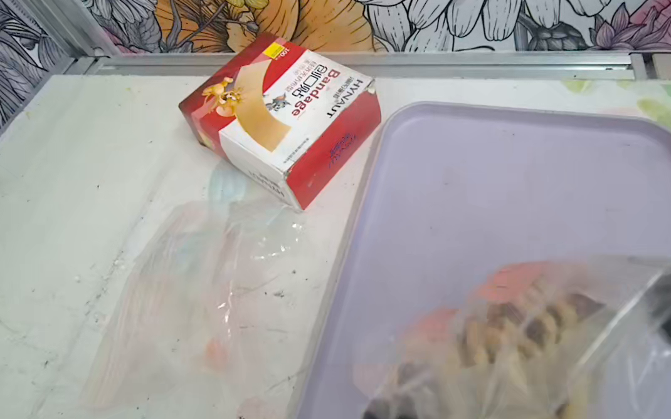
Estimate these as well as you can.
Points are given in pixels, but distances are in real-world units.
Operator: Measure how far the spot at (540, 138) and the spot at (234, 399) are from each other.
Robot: 27.7 centimeters
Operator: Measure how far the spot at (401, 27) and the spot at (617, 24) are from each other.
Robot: 22.2 centimeters
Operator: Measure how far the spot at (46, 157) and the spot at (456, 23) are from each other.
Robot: 43.1 centimeters
